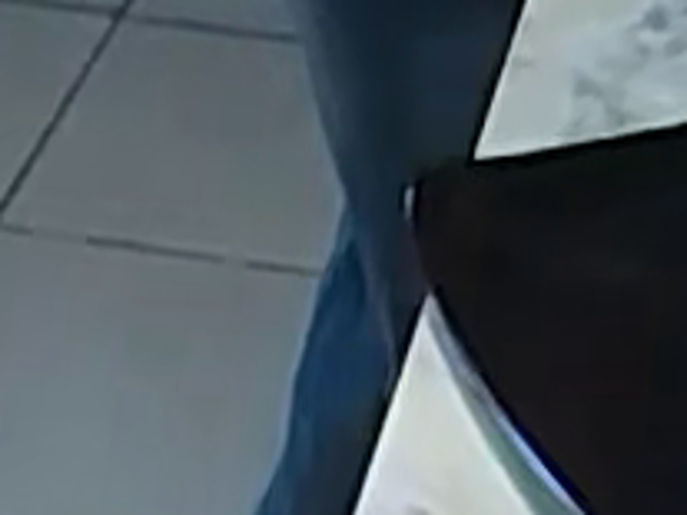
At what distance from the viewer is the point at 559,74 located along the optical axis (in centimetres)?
83.0

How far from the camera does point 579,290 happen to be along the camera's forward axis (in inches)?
29.04

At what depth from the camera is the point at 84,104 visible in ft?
7.765

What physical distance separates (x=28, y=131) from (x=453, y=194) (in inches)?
64.68

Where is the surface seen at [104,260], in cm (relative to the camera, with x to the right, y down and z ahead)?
(-22.9, 0.4, 221.5)

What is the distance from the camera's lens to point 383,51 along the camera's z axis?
143.0 cm

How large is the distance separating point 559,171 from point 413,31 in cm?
66.9

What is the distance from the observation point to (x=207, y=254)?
2.219 m

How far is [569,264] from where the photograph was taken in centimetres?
74.0

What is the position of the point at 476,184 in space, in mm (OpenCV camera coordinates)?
(44, -24, 744)

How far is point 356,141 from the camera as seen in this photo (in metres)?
1.506

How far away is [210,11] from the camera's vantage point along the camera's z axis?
247.0 centimetres

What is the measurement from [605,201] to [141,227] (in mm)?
1512

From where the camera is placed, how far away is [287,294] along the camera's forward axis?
2198mm

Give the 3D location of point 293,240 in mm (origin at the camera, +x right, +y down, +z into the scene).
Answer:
(-48, -16, 2206)
